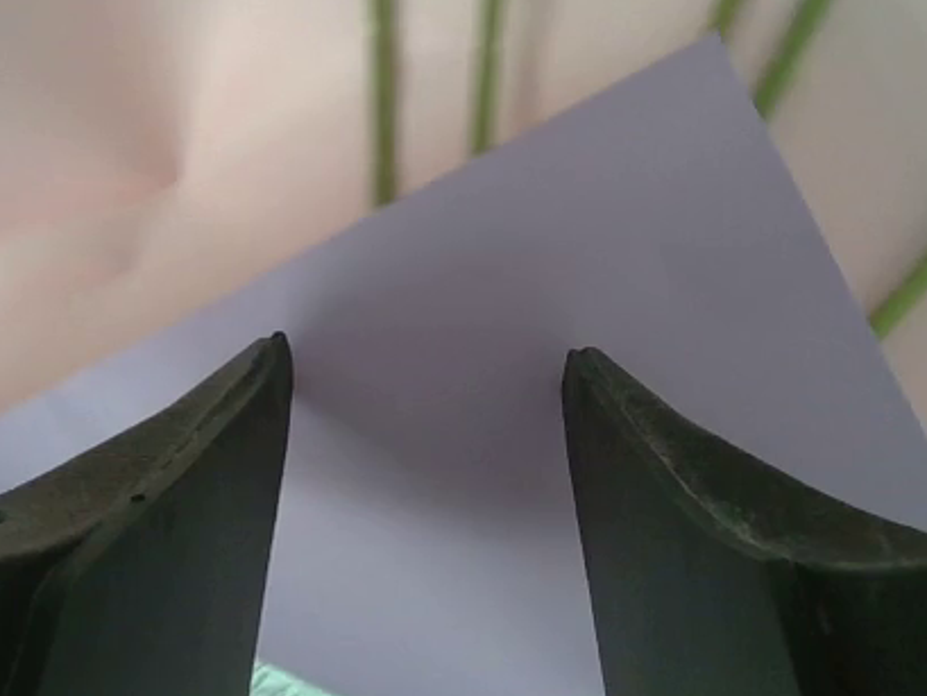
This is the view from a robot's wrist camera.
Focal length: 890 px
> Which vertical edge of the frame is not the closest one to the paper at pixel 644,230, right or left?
Left.
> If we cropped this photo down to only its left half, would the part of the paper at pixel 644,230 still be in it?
No.
